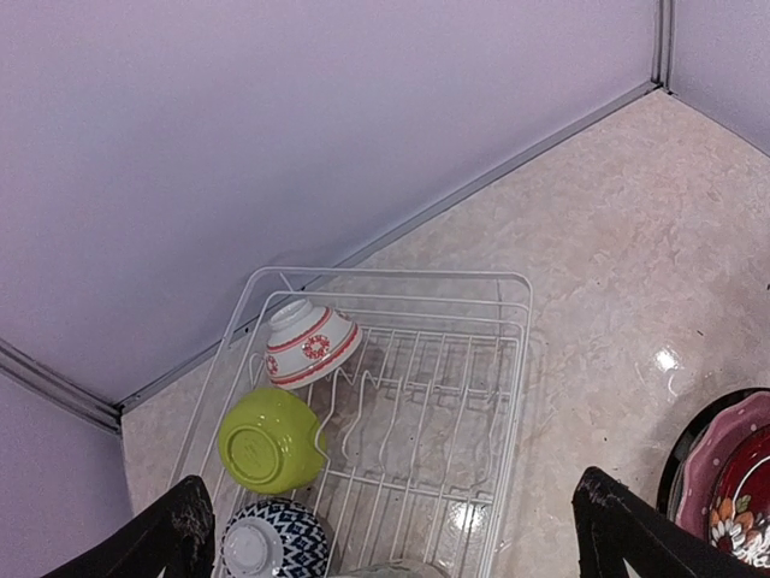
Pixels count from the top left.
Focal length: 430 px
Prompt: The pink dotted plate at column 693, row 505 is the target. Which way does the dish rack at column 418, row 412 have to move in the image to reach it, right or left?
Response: right

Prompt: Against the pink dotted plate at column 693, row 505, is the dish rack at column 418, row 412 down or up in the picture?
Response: up

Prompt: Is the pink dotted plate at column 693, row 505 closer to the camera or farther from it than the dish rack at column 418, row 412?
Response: closer

